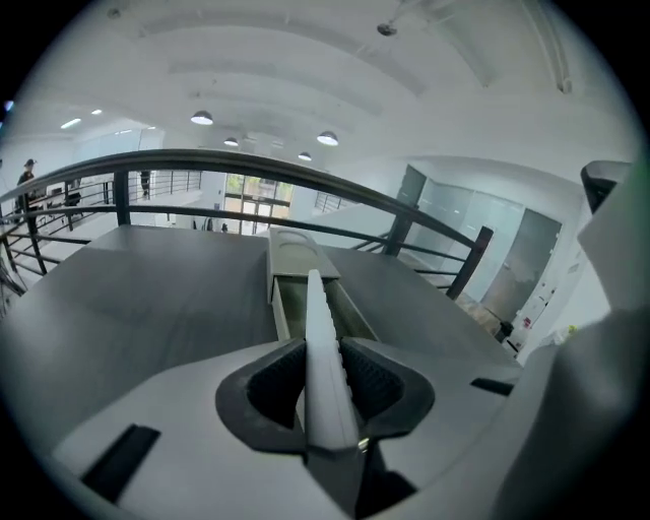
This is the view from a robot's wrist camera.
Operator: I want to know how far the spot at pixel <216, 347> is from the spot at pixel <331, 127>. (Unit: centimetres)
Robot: roughly 686.3 cm
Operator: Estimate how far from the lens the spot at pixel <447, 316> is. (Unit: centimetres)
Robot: roughly 39.7 cm
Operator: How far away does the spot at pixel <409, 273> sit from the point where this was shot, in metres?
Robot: roughly 0.622 m
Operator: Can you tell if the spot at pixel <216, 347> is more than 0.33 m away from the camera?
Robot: no
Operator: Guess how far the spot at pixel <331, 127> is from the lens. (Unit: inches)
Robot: roughly 184.1 in
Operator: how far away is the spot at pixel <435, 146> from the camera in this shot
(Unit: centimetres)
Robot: roughly 215.1 cm
